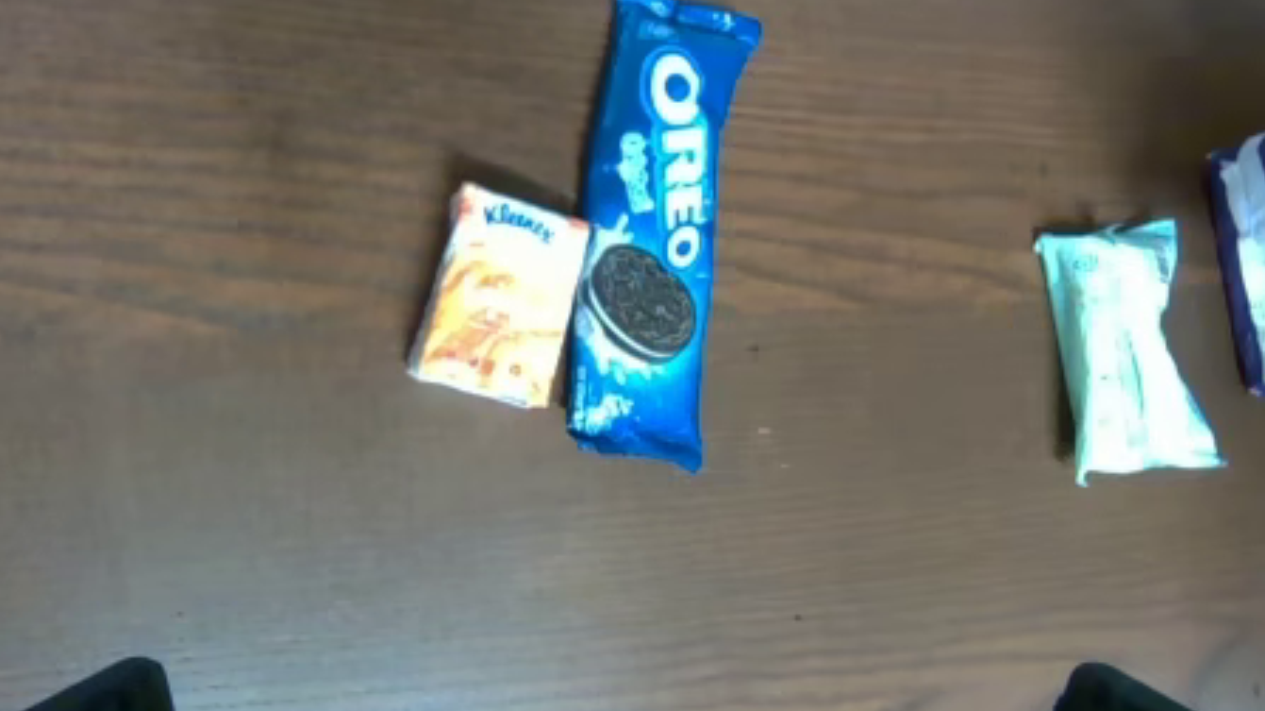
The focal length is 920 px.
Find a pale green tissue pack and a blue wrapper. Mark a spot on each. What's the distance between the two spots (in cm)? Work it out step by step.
Pale green tissue pack: pixel (1139, 414), depth ≈ 44.5 cm
Blue wrapper: pixel (686, 43), depth ≈ 38.4 cm
Difference in the image plane ≈ 27.5 cm
Depth difference = 44.5 - 38.4 = 6.1 cm
Total distance = sqrt(difference in the image plane^2 + depth difference^2) = sqrt(27.5^2 + 6.1^2) = 28.2 cm
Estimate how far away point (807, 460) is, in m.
0.409
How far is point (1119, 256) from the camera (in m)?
0.450
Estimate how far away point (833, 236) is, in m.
0.423
